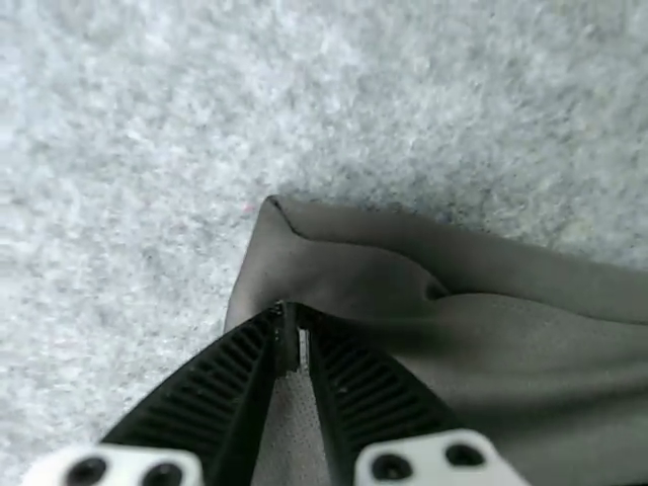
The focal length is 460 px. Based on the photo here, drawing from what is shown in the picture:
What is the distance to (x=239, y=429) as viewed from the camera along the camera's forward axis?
85 mm

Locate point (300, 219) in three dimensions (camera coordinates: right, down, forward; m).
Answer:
(-0.003, -0.004, 0.109)

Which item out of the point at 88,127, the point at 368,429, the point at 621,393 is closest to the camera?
the point at 368,429

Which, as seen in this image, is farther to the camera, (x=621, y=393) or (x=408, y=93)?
(x=621, y=393)

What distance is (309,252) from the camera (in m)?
0.11

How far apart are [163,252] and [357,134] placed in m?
0.06

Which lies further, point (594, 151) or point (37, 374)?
point (37, 374)

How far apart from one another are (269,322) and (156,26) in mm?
71

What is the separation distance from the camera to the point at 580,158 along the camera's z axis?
104mm

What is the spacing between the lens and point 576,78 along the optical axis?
96 millimetres

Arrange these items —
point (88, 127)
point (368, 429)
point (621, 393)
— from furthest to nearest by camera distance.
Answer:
point (621, 393) > point (88, 127) > point (368, 429)

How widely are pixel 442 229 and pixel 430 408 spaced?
0.04 meters

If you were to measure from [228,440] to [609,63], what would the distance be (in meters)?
0.10

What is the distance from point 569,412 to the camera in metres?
0.13

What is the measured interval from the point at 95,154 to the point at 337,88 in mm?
56

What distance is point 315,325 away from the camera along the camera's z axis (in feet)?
0.38

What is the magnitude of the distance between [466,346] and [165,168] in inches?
3.41

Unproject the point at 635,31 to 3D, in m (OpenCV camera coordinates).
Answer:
(0.064, -0.041, 0.091)

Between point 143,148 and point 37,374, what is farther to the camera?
point 37,374

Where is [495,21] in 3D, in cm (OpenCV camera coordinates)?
(3.6, -4.2, 9.1)

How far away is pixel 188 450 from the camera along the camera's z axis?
7.8 centimetres

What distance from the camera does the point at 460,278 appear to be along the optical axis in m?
0.11

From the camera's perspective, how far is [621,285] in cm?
11.4
